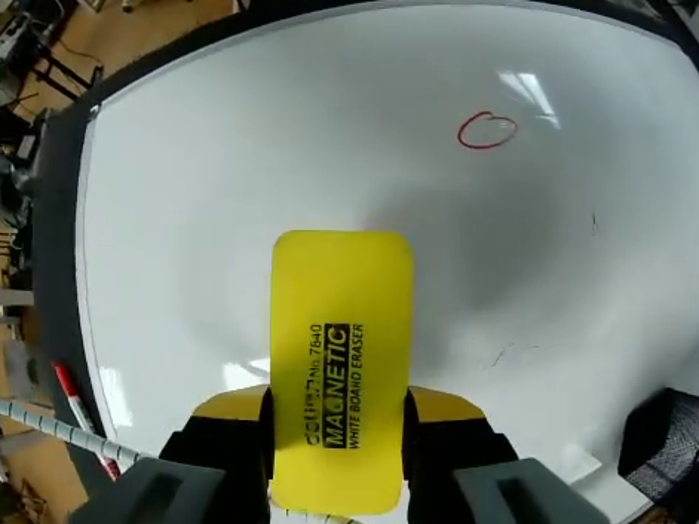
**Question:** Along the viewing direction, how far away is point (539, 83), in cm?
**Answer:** 19.6 cm

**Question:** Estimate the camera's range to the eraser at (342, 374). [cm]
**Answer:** 9.1 cm

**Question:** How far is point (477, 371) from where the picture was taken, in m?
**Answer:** 0.183 m

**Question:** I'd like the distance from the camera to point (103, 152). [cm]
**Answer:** 23.3 cm

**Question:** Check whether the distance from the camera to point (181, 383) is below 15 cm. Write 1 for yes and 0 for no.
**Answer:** 0

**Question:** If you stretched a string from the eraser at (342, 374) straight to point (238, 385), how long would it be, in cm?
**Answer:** 14.0 cm

